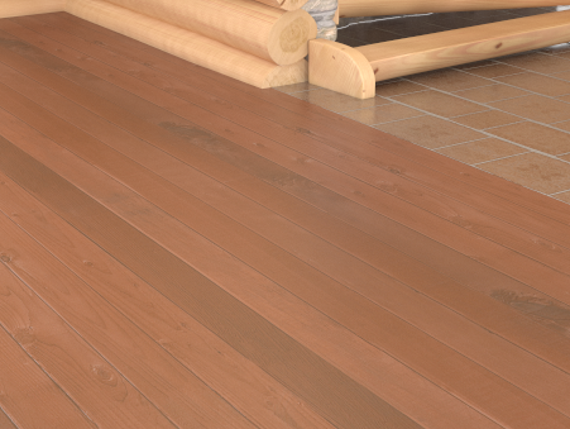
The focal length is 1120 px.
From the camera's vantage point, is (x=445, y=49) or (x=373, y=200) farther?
(x=445, y=49)

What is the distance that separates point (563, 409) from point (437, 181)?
2.07m

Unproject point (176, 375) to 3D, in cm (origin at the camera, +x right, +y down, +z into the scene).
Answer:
(-34, 51, 352)

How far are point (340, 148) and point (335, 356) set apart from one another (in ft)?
7.35

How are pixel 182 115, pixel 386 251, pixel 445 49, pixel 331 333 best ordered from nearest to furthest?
pixel 331 333
pixel 386 251
pixel 182 115
pixel 445 49

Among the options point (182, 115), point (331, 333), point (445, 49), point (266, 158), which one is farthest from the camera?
point (445, 49)

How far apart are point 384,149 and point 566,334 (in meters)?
2.12

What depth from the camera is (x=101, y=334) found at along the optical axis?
379cm

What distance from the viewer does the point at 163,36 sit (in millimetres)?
7838

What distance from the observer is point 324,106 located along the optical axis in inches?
255

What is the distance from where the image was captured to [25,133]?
5993mm

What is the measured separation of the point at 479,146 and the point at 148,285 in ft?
7.46

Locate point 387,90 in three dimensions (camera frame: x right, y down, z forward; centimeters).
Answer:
(62, -75, 681)

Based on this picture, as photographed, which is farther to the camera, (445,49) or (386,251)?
(445,49)

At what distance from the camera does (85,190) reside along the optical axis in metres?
5.15

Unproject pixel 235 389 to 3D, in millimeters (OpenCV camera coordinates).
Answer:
(-151, 537, 3435)

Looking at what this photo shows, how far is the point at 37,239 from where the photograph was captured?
4588 mm

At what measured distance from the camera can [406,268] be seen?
14.1ft

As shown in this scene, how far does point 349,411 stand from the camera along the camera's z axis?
3.30 meters

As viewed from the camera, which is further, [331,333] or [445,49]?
[445,49]

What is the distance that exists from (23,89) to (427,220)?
315 cm

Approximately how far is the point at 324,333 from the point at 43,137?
8.80ft

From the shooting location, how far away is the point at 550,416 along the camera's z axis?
3270 mm
